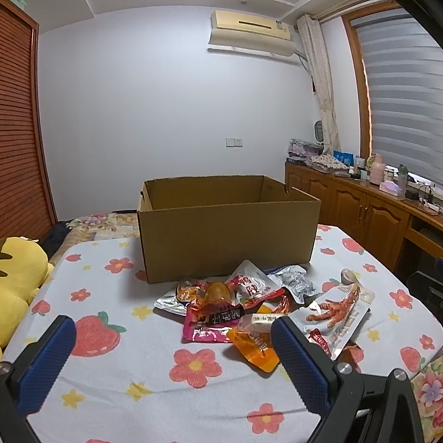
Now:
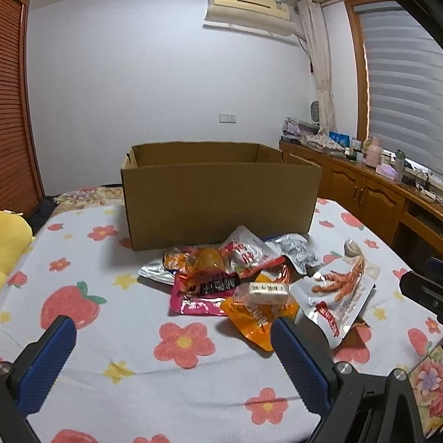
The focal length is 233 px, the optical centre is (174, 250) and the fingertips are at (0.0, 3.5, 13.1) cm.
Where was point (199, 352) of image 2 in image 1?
[208, 374]
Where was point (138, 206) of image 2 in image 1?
[153, 245]
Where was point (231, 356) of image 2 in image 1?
[235, 377]
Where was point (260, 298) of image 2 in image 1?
[261, 327]
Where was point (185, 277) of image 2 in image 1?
[196, 309]
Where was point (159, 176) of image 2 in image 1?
[172, 219]
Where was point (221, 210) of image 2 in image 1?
[228, 245]
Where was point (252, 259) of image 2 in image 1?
[256, 291]
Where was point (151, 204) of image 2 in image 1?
[165, 243]
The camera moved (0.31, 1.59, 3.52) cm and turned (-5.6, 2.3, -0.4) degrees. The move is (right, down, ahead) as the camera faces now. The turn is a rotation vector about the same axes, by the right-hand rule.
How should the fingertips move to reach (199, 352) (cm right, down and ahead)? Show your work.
In image 1: (208, 374)
Lens distortion: too large to triangulate
Depth ≈ 19.3 cm
Right of the camera ≈ 2.2 cm
Down from the camera ≈ 9.1 cm
Offset = (right, down, depth) - fingertips = (2.2, 9.1, 19.3) - (0.0, 3.5, 13.1) = (2.2, 5.6, 6.2) cm
Between the fingers? no
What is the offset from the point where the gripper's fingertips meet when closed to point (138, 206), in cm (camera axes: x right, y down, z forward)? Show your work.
In image 1: (153, 245)
Lens distortion: small
Without the rotation = (153, 245) rotated by (5.6, -2.3, 0.4) degrees = (143, 222)
Disparity in y = 222 - 206 = 16 px
Pixels from centre = 222 - 250 = -28 px
Depth = (focal length × move down - pixels from centre × move ahead) / disparity = (233 × 1.59 - (-28) × 3.52) / 16 = (370.47 - (-98.56)) / 16 = 469.03 / 16 = 29.3 cm
Right of the camera = (x - centre x) × depth / focal length = (138 - 174) × 29.3 / 233 = -4.5 cm
Down from the camera = (y - centre y) × depth / focal length = (206 - 250) × 29.3 / 233 = -5.5 cm
Offset = (right, down, depth) - fingertips = (-4.5, -5.5, 29.3) - (0.0, 3.5, 13.1) = (-4.5, -9.0, 16.2) cm
Between the fingers? no
